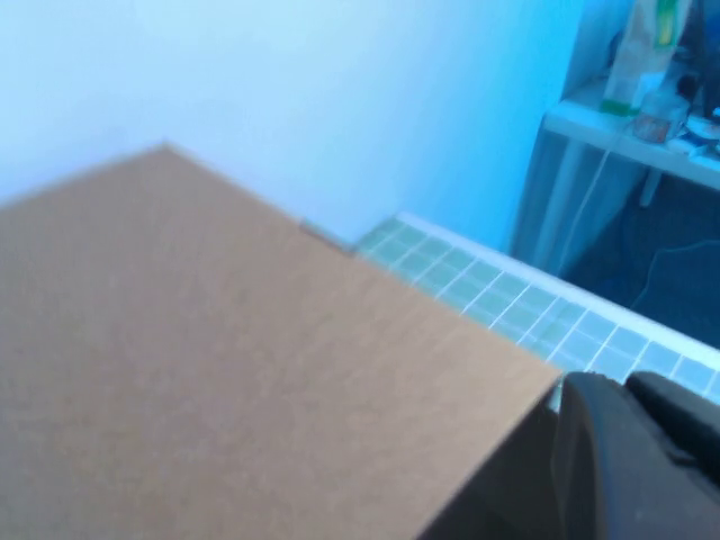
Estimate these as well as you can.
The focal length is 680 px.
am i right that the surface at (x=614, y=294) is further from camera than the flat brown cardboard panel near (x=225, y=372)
Yes.

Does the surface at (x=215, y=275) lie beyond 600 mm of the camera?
No.

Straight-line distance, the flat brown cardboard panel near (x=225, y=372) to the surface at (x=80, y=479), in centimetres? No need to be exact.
Roughly 9 cm.

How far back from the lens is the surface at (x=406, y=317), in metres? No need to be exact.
Roughly 0.43 m.

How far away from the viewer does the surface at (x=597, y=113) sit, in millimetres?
Roughly 1218 mm.

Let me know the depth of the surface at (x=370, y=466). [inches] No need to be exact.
Roughly 14 in.

